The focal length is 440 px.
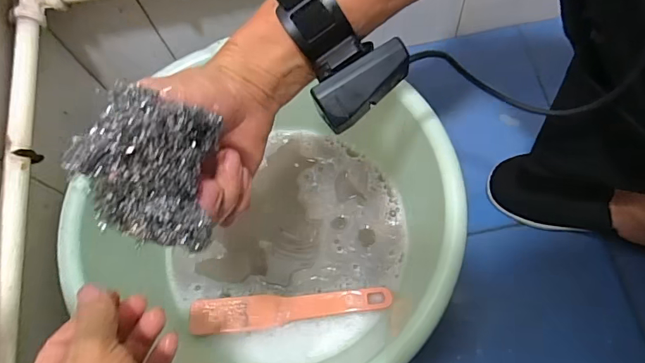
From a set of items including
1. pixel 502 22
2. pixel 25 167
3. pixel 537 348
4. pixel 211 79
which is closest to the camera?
pixel 211 79

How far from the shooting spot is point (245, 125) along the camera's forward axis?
297 millimetres

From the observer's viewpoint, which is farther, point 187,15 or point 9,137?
point 187,15

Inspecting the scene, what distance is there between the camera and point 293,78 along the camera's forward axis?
305 millimetres

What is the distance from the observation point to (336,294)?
51.6 centimetres

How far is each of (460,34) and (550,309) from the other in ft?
1.36

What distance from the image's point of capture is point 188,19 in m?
0.55

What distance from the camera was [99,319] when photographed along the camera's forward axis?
0.28m

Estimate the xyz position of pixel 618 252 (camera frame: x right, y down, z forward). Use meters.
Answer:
(0.355, 0.085, 0.514)

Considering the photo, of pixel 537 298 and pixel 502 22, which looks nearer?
pixel 537 298

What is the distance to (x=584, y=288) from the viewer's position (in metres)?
0.51

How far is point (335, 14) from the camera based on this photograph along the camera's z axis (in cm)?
27.4

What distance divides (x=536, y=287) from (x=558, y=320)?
4.3cm

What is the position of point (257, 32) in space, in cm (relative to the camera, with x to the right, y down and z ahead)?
(-4.1, -9.5, 28.6)

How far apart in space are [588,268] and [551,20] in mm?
358

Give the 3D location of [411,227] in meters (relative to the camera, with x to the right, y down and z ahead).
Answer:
(0.111, 0.057, 0.546)

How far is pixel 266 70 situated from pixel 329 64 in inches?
1.62

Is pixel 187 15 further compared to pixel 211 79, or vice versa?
pixel 187 15

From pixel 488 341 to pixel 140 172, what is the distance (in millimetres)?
450

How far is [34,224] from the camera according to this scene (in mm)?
452

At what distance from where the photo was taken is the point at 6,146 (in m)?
0.41

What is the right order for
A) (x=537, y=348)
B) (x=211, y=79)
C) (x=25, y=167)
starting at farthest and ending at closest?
1. (x=537, y=348)
2. (x=25, y=167)
3. (x=211, y=79)

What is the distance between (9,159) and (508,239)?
1.752 feet
